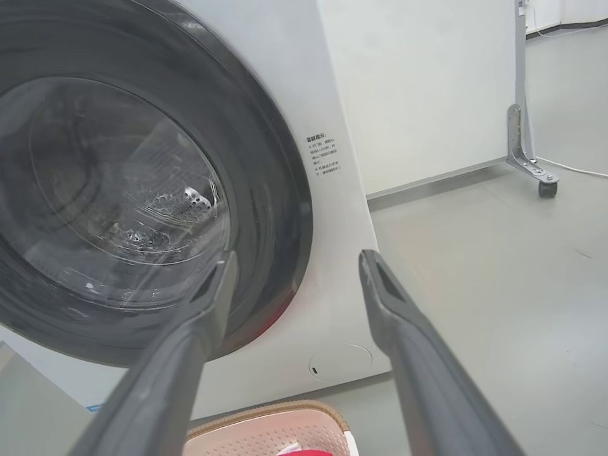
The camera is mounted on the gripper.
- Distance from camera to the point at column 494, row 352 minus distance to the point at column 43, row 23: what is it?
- 28.4 cm
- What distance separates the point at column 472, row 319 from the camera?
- 59.6 cm
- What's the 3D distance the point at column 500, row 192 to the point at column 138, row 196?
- 91.2 cm
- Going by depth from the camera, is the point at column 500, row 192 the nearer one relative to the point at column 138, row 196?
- no
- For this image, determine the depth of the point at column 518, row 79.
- 82.8 cm
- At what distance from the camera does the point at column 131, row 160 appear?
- 37.8 cm
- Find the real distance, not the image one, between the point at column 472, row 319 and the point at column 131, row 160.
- 63.4 cm
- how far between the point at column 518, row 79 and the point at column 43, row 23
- 102.2 cm
